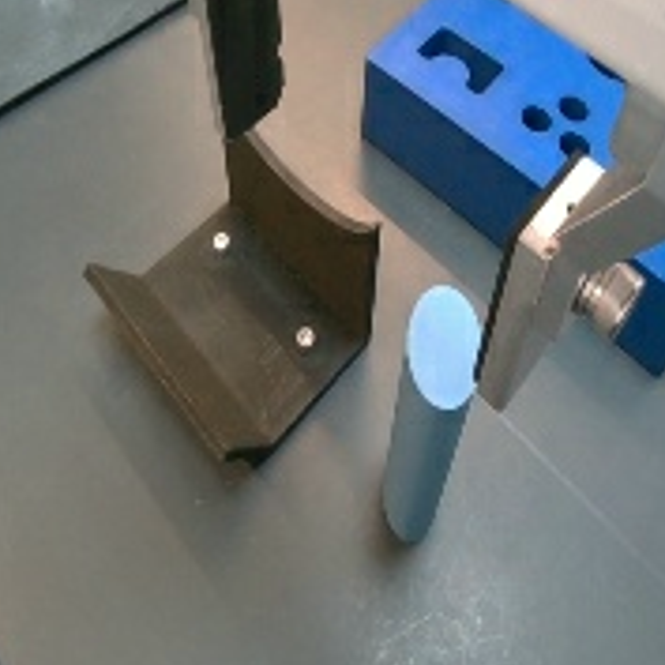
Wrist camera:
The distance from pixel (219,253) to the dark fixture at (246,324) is 4 cm.
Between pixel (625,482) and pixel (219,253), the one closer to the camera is pixel (625,482).
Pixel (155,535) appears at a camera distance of 29 cm.
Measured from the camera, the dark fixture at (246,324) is 34 cm away.
